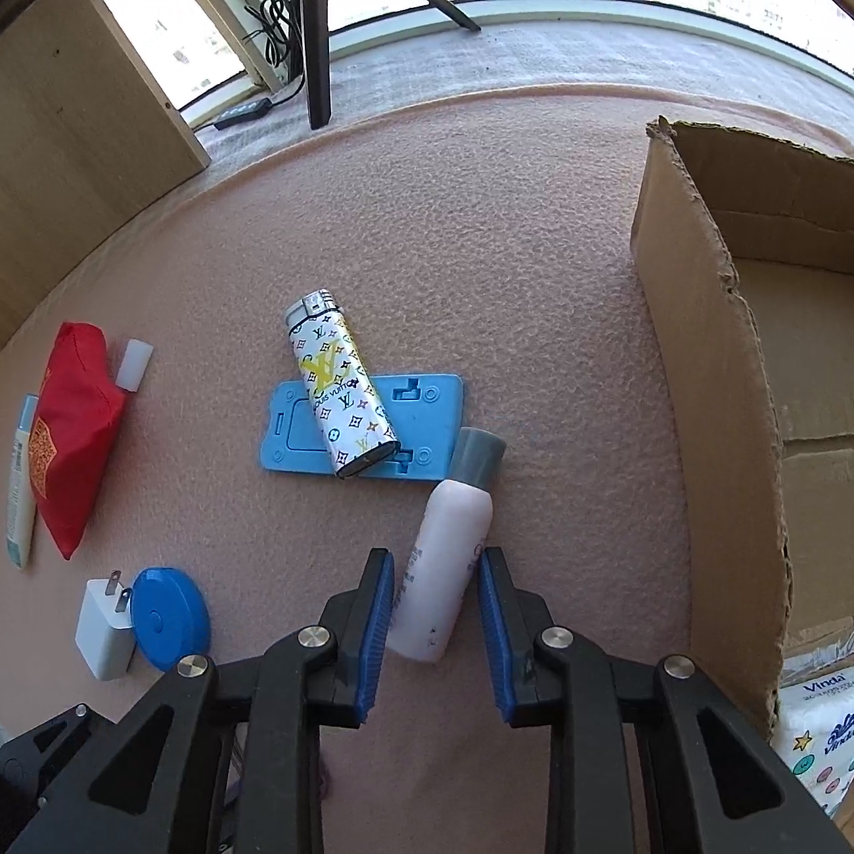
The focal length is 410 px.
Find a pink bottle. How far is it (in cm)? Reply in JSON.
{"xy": [448, 525], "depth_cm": 11.5}
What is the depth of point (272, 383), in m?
0.161
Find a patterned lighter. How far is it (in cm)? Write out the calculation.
Position in the image: (339, 388)
Edges: (307, 394), (366, 370)
Size in the image = sqrt((366 - 307)**2 + (394 - 370)**2) = 64 px
Actual size ~ 2.2 cm
Depth = focal length * actual size / size in the image = 410 * 2.2 / 64 = 14.1 cm
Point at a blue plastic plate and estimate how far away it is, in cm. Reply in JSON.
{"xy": [425, 408], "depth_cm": 13.4}
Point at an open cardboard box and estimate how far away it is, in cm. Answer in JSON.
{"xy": [715, 367], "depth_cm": 7.9}
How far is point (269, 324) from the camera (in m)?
0.169
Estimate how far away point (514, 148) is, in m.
0.159
